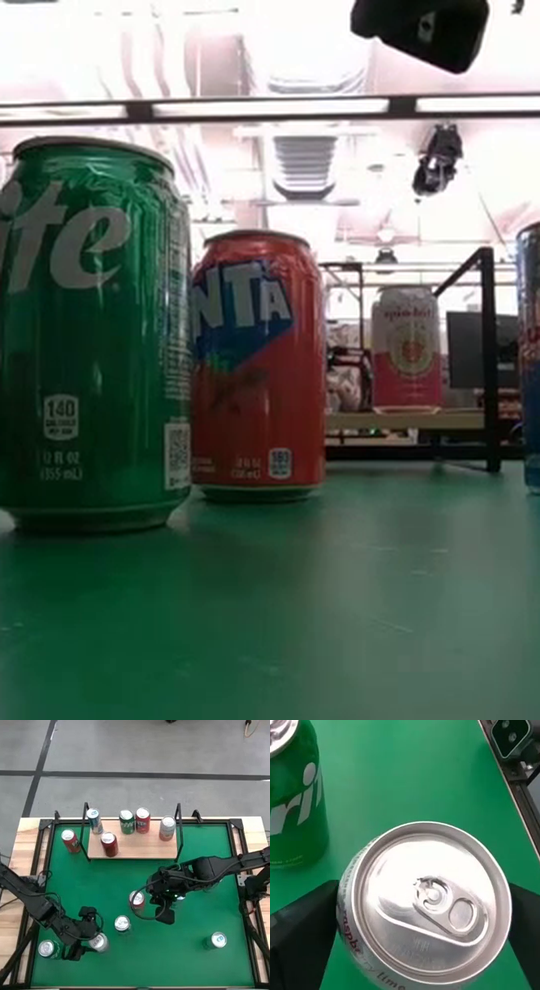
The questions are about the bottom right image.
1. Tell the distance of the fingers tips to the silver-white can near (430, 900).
24mm, roughly.
